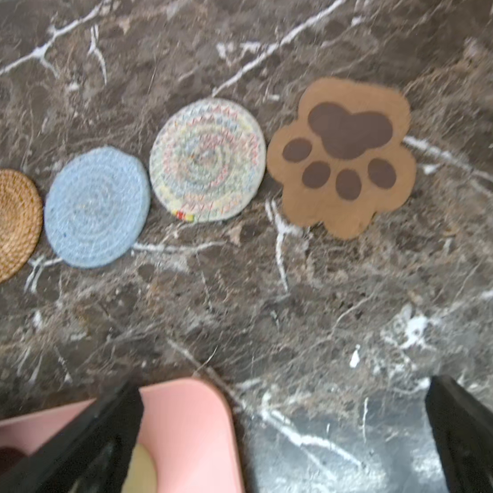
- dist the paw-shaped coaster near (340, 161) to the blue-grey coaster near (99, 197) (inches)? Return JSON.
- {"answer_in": 8.6}
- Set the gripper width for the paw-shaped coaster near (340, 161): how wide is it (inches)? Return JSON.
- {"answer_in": 4.6}
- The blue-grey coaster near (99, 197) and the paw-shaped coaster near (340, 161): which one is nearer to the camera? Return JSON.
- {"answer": "paw-shaped coaster"}
